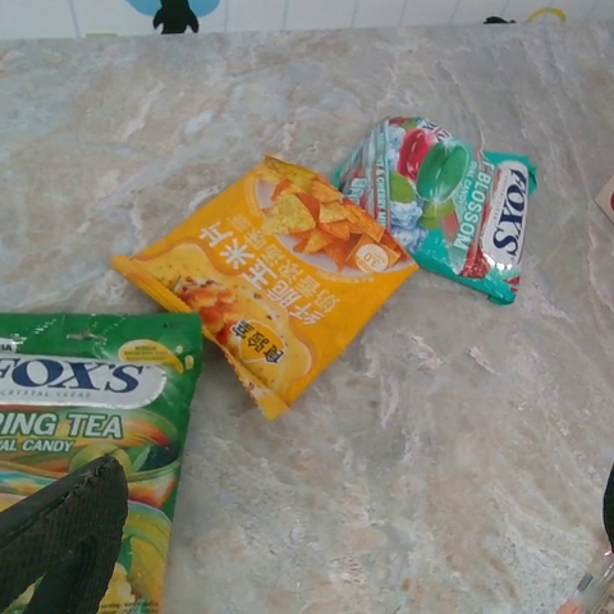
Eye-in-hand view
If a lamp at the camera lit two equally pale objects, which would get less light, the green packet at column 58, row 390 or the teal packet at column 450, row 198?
the teal packet

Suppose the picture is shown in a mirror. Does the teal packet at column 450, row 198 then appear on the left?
yes

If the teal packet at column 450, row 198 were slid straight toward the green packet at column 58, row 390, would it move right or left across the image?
left

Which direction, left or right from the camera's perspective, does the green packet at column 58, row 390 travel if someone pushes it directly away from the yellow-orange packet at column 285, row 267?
left

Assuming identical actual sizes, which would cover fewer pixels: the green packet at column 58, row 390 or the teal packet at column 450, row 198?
the teal packet

